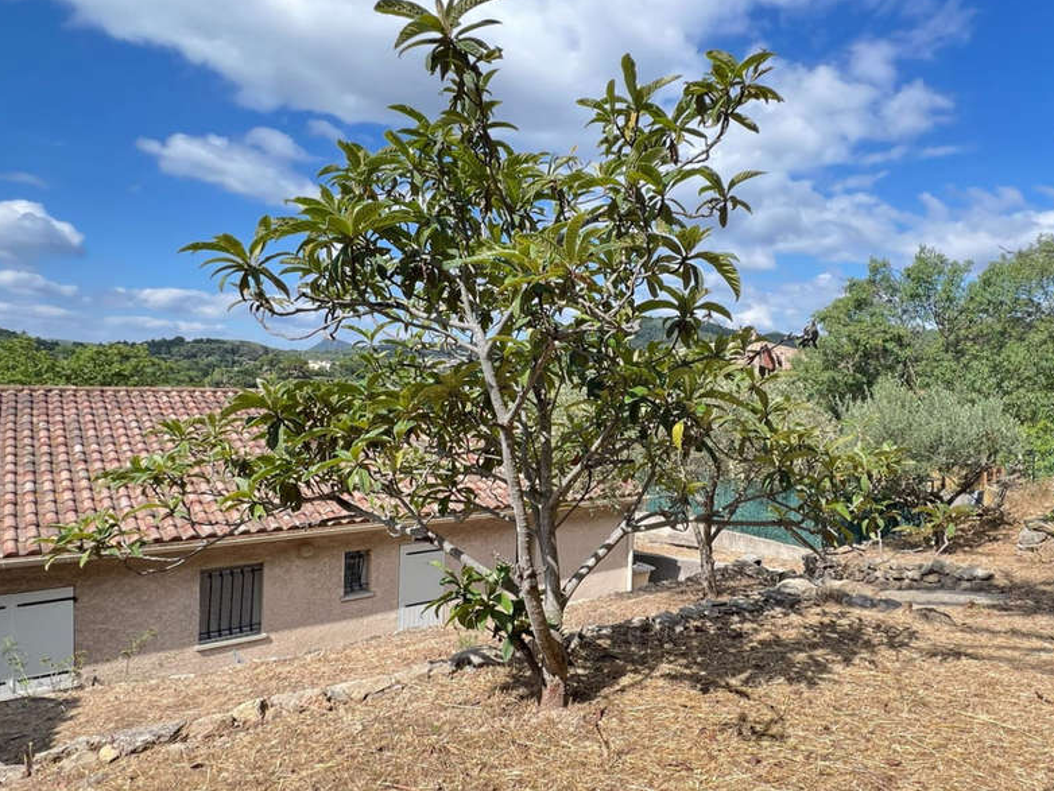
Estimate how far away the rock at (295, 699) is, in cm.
421.1
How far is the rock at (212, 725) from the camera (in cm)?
389.5
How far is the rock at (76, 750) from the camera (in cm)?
372.5
